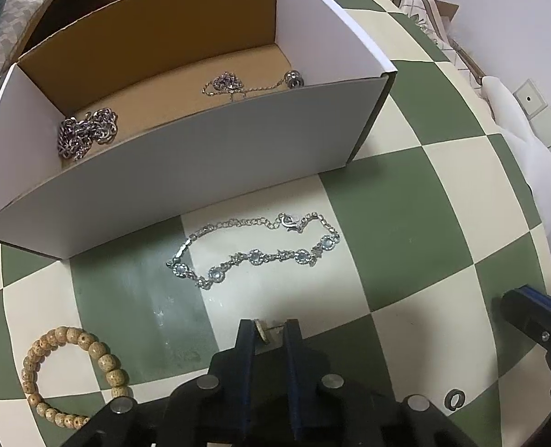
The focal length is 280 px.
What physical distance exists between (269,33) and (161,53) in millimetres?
78

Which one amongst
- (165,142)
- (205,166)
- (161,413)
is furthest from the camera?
(205,166)

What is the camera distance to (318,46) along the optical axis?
0.12 meters

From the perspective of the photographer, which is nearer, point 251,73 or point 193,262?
point 193,262

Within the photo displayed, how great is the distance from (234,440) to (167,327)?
7.9 cm

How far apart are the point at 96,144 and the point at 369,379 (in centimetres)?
21.6

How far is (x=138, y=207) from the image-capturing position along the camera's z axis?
0.12 metres

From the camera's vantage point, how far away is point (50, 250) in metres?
0.11

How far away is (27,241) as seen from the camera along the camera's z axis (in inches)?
3.68

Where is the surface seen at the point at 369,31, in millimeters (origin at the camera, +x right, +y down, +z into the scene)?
(83, -173, 196)

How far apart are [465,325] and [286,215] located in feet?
0.40

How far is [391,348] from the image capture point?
12.5cm

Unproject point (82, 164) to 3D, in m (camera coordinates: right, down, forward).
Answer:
(-0.061, -0.021, 0.073)

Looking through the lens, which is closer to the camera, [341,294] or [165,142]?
[165,142]

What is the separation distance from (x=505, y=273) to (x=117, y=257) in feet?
0.79

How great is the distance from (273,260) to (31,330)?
16.3 centimetres

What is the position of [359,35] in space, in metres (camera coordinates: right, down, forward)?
(0.033, -0.075, 0.089)

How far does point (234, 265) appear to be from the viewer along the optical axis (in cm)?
13.5

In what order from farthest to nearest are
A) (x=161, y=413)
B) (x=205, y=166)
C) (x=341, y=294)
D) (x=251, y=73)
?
1. (x=251, y=73)
2. (x=341, y=294)
3. (x=205, y=166)
4. (x=161, y=413)

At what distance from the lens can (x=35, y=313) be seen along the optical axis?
0.398ft

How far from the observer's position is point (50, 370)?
0.11 m

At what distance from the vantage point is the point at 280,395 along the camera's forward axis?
115mm
